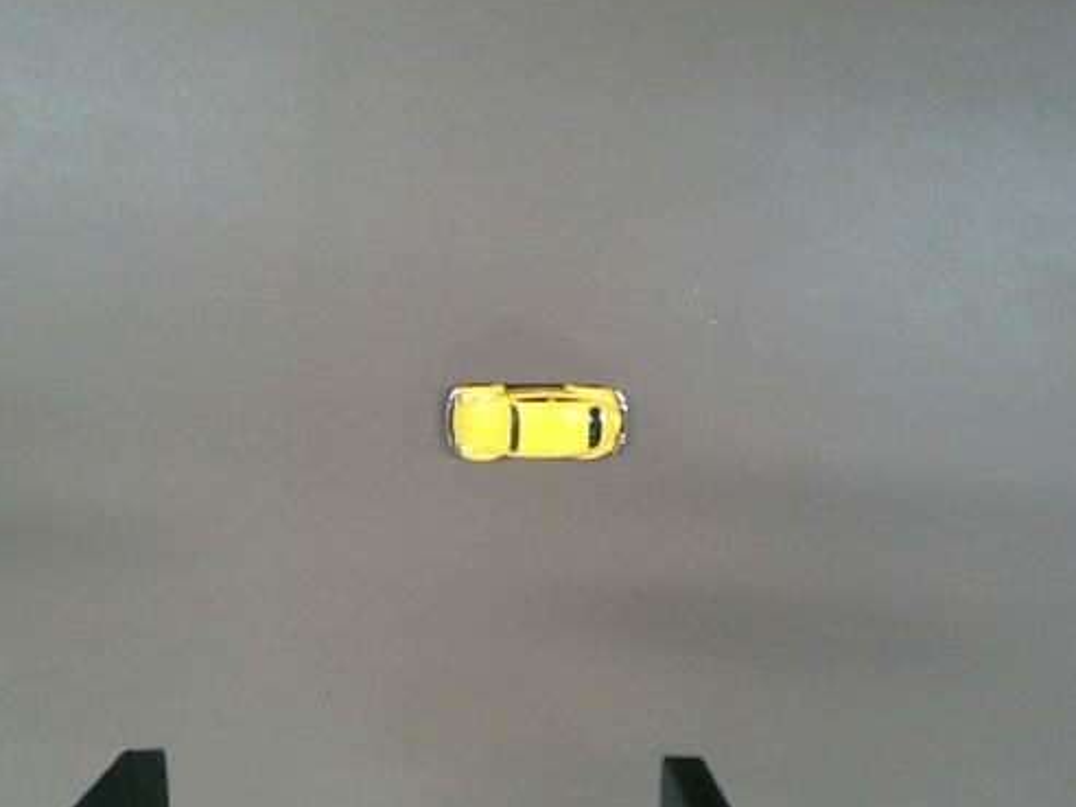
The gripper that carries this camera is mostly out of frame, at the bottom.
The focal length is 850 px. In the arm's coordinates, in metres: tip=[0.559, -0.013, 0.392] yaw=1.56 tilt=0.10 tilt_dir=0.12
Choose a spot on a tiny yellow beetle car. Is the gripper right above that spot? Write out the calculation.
Tiny yellow beetle car: at (534, 420)
Spot straight below the gripper: (446, 430)
Offset right in the picture ~ 0.054 m
Offset up in the picture ~ 0.011 m
Picture right, in the arm's axes = (cos(yaw), sin(yaw)) = (cos(1.56), sin(1.56)) = (0.011, 1.000)
Picture up, in the arm's axes = (-sin(yaw), cos(yaw)) = (-1.000, 0.011)
Move = offset right * picture right + offset up * picture up = 0.054 * (0.011, 1.000) + 0.011 * (-1.000, 0.011) = (-0.010, 0.054) m
New position = tip + move = (0.559, -0.013) + (-0.010, 0.054) = (0.549, 0.041) m
Distance to move = sqrt((-0.010)**2 + 0.054**2) = 0.055 m
Lined up (within 0.02 m)? 0.055 >= 0.02, so no
